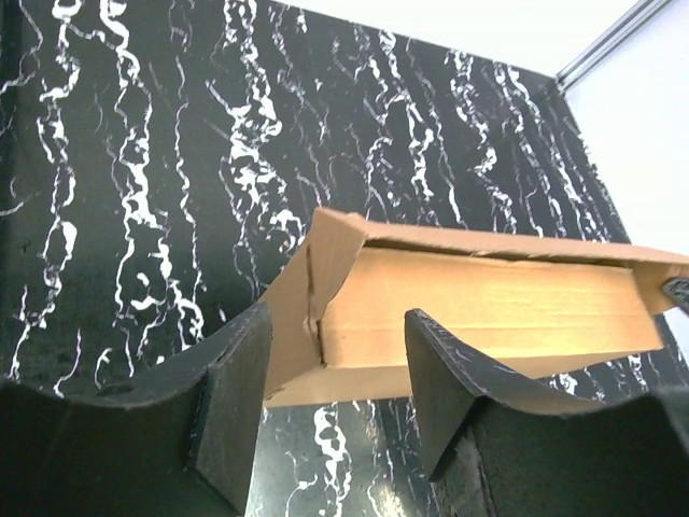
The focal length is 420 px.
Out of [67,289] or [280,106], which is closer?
[67,289]

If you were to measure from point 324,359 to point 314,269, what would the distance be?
0.040m

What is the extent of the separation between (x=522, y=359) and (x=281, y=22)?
0.492 metres

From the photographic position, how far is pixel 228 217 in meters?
0.389

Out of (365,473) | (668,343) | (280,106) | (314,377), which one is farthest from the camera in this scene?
(668,343)

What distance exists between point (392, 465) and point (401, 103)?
1.428ft

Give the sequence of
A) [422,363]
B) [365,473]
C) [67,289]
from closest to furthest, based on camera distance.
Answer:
[422,363], [67,289], [365,473]

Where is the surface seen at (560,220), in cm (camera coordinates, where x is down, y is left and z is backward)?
(-6.1, -31.1, -60.6)

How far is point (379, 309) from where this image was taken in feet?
0.669

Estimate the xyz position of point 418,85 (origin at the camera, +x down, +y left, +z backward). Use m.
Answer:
(-0.249, -0.102, -0.590)

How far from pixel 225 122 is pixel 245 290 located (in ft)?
0.597

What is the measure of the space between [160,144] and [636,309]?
1.354 feet

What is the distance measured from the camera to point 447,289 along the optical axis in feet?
0.745

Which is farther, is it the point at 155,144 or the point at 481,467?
the point at 155,144

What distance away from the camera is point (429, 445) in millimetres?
106

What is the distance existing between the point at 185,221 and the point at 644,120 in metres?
0.760

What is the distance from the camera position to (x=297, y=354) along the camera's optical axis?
20.3 centimetres

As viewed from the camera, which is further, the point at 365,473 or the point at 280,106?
the point at 280,106

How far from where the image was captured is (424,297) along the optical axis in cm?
21.8

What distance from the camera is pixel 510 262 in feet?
0.840

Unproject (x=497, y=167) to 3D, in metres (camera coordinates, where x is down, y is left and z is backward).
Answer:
(-0.135, -0.215, -0.593)

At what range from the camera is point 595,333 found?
26.2 centimetres

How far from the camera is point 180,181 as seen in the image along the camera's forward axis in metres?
0.382
